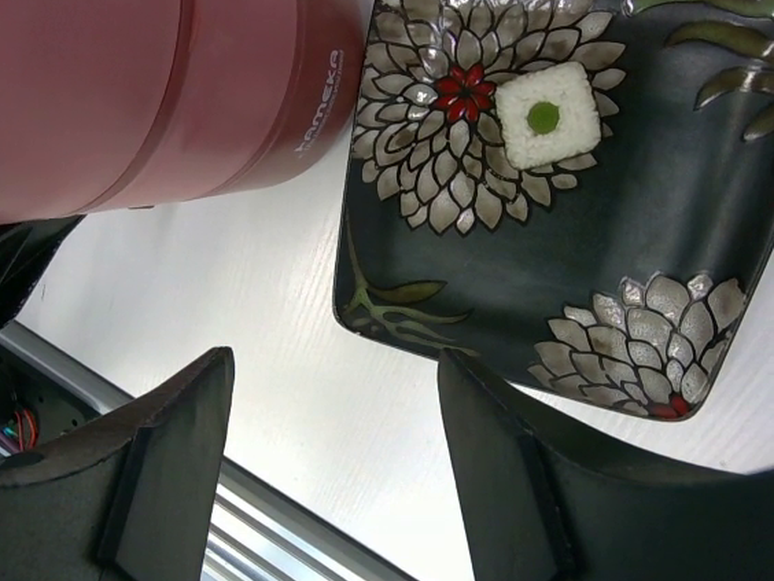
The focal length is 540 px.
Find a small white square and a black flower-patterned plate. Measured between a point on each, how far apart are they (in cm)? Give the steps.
Small white square: pixel (568, 127), depth ≈ 23.2 cm
Black flower-patterned plate: pixel (599, 271), depth ≈ 26.0 cm
Offset in the image plane ≈ 6.7 cm
Depth offset = 26.0 - 23.2 = 2.8 cm
Distance = √(offset in the image plane² + depth offset²) = √(6.7² + 2.8²) = 7.3 cm
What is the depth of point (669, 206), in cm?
23.9
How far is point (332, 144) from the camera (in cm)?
30.3
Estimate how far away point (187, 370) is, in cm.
12.9
